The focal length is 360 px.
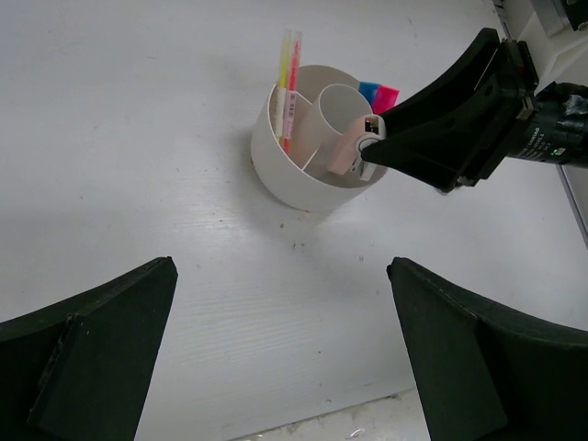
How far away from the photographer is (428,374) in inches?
4.29

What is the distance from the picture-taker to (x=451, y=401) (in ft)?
0.305

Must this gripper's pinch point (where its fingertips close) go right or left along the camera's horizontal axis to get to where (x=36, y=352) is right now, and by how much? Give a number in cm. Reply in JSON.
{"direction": "left", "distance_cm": 4.6}

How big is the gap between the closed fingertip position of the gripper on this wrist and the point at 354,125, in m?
0.208

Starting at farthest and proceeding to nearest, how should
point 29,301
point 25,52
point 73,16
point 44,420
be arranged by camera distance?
point 73,16, point 25,52, point 29,301, point 44,420

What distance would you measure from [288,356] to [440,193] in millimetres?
328

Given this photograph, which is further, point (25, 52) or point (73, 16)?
point (73, 16)

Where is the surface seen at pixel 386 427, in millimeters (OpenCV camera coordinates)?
(99, 221, 391)

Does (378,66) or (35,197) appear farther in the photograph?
(378,66)

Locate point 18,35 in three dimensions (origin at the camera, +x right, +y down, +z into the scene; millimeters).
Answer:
(-291, -200, 374)

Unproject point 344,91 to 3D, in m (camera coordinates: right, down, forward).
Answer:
(0.049, -0.138, 0.368)

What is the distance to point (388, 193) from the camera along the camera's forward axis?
0.494 metres

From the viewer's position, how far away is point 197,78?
43.8 centimetres

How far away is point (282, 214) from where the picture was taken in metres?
0.424

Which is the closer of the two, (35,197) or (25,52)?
(35,197)

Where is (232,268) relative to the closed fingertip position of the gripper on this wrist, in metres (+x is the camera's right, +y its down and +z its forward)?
(-0.062, 0.029, 0.233)

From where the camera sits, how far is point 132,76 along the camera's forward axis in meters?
0.407

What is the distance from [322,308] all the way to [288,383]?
0.289ft

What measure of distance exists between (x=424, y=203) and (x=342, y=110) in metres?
0.206

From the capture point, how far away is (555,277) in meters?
0.571

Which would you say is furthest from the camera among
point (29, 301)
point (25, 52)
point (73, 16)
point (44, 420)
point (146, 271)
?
point (73, 16)

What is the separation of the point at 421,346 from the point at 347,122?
31.3cm

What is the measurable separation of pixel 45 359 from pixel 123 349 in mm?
34

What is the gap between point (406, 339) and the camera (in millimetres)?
130

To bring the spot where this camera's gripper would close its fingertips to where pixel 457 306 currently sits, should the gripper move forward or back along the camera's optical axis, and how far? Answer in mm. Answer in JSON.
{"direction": "back", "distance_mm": 59}

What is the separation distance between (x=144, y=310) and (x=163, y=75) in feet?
1.248

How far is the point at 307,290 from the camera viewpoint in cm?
40.7
